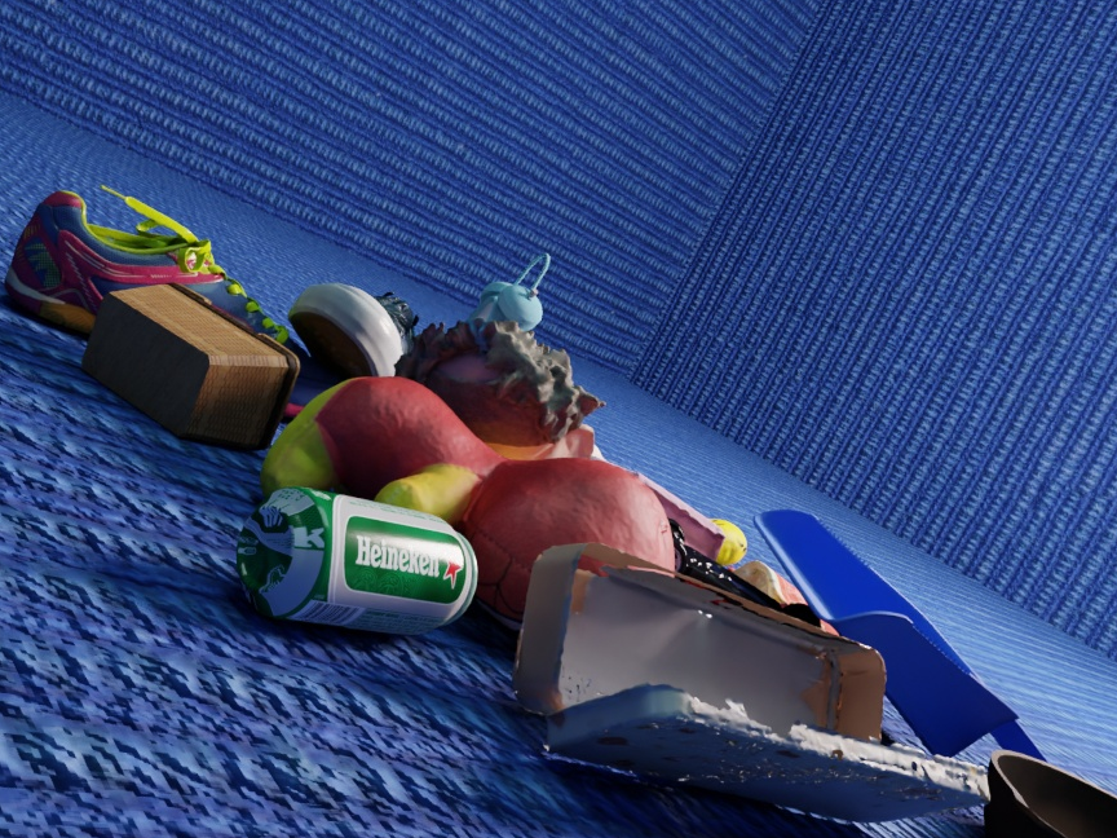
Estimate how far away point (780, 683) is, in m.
0.483
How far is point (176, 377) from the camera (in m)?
0.646
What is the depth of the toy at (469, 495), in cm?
61.4
